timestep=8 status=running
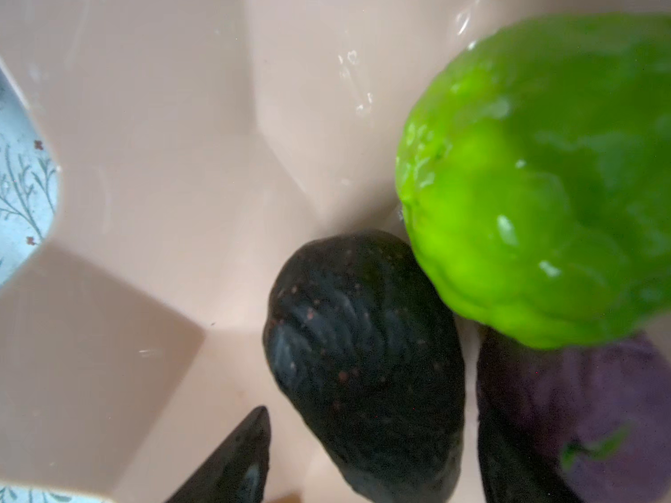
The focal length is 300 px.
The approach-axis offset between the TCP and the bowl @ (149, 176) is twenty-two millimetres.
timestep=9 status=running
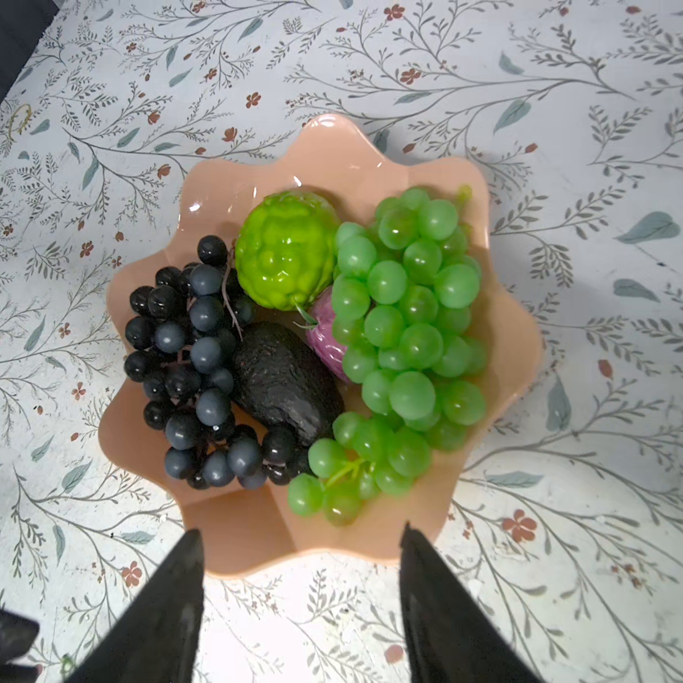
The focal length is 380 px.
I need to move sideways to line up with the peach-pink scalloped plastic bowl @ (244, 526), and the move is thirty millimetres to the left.
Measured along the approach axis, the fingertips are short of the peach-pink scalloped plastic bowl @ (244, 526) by seventy-eight millimetres.
